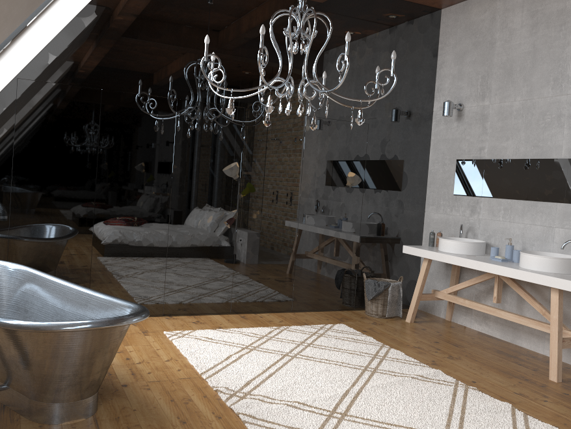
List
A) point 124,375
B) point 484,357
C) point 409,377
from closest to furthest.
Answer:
point 124,375, point 409,377, point 484,357

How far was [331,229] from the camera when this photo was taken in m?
6.02

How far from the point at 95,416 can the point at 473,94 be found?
184 inches

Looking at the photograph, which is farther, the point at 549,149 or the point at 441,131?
the point at 441,131

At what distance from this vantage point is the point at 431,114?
6.45 meters

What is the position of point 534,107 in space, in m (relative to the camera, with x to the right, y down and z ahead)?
(2.24, -0.97, 5.20)

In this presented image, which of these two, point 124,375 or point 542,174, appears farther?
point 542,174

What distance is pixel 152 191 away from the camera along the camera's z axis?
5.19 m

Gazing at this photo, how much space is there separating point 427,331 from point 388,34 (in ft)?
10.2

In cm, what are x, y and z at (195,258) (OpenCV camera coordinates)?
(-85, 41, 542)

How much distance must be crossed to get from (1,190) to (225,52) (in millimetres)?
2300

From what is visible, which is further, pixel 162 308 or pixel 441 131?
pixel 441 131

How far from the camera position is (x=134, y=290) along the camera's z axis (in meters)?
5.20

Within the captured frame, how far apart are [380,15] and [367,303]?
9.92 feet

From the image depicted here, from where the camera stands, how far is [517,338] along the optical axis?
5273mm

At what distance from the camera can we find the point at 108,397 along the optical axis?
335 cm

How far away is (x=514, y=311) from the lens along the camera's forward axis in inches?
209

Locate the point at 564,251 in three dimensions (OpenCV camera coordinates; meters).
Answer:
(2.34, 0.31, 4.86)

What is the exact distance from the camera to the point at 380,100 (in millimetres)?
6148

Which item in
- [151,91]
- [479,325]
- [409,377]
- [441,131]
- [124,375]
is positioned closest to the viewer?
[124,375]

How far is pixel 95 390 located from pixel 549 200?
396 centimetres

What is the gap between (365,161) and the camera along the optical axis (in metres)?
6.13

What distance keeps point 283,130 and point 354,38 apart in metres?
1.25
